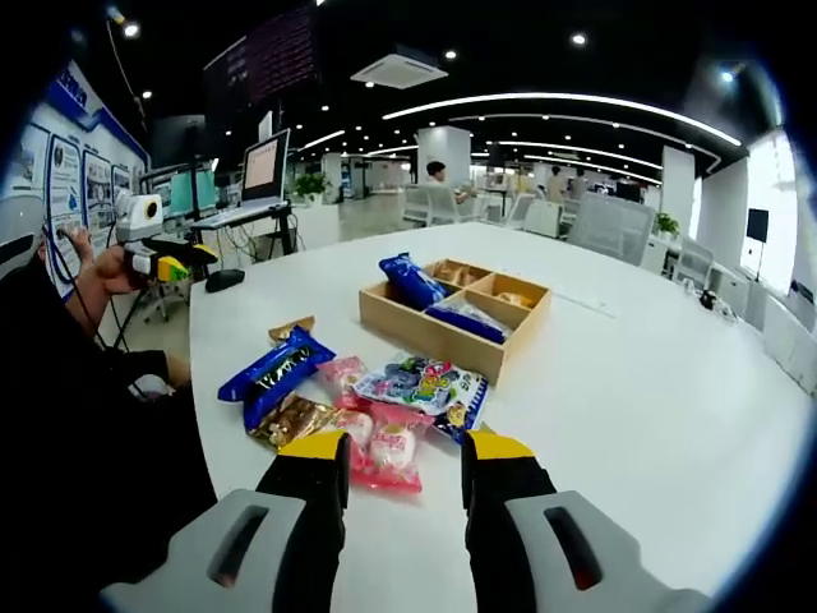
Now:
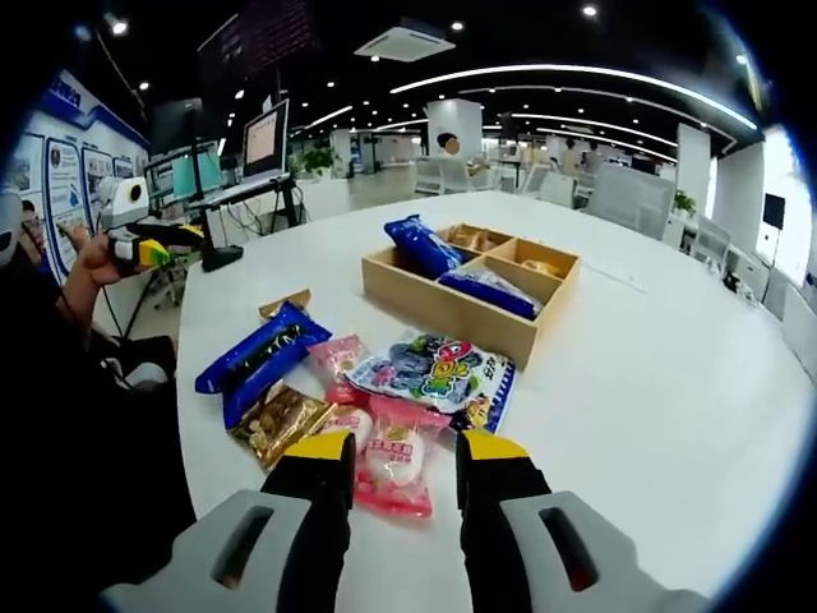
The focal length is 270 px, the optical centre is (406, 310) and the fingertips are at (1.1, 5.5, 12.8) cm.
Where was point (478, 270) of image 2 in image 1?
[458, 302]
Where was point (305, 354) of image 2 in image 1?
[314, 370]
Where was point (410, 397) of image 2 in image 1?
[403, 403]
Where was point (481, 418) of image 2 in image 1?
[459, 419]
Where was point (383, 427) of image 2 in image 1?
[383, 425]
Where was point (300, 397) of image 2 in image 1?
[312, 405]
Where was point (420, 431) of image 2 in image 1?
[411, 428]
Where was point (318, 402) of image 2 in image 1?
[329, 408]
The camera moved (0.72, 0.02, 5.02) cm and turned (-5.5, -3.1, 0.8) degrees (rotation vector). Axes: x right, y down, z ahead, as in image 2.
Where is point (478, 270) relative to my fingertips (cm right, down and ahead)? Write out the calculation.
Match in image 1: (458, 302)
Lens distortion: small
With the camera's turn undone = (458, 302) rotated by (5.5, 3.1, -0.8) degrees = (473, 275)
Shift in x = 473 - 478 = -5 px, too small to triangulate
Estimated depth ≈ 24.1 cm
Right of the camera ≈ 6.6 cm
Down from the camera ≈ -3.7 cm
Offset = (right, down, depth) - fingertips = (6.6, -3.7, 24.1) - (1.1, 5.5, 12.8) = (5.5, -9.2, 11.3) cm
Is that point where the fingertips would close? no
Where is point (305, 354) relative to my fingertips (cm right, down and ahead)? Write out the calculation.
Match in image 1: (314, 370)
Lens distortion: small
With the camera's turn undone = (314, 370) rotated by (5.5, 3.1, -0.8) degrees = (332, 344)
Shift in x = 332 - 305 = 27 px
Pixels from centre = 332 - 406 = -74 px
Depth = (focal length · move right - pixels from centre · move ahead) / shift = (270 · 0.72 - (-74) · 5.02) / 27 = (194.4 - (-371.48)) / 27 = 565.88 / 27 = 21.0 cm
Right of the camera ≈ -8.3 cm
Down from the camera ≈ 3.6 cm
Offset = (right, down, depth) - fingertips = (-8.3, 3.6, 21.0) - (1.1, 5.5, 12.8) = (-9.4, -1.9, 8.2) cm
Is that point where the fingertips would close? no
